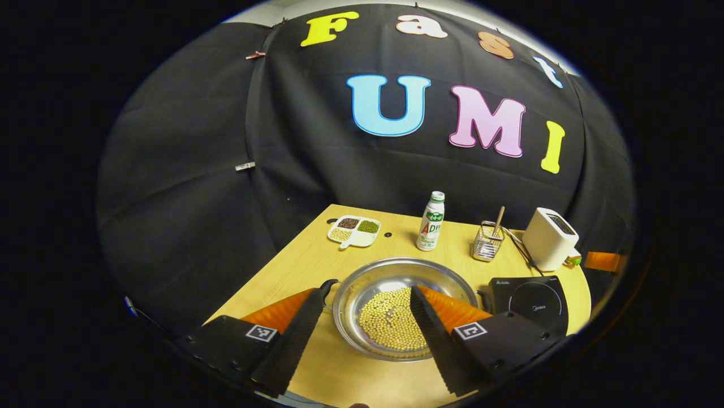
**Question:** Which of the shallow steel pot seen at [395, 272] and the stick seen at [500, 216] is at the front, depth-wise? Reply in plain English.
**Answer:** It's the shallow steel pot.

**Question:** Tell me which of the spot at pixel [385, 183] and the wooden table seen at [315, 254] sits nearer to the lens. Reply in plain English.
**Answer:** I'd say the wooden table seen at [315, 254].

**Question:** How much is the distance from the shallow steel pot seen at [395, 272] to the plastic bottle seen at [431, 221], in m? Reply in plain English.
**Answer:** Around 0.196 m, point to point.

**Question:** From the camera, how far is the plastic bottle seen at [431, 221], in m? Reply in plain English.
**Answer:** 0.481 m from the camera.

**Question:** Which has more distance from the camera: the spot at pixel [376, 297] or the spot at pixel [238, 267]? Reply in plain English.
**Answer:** the spot at pixel [238, 267]

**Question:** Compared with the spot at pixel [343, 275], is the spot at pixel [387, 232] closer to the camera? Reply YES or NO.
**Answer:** NO

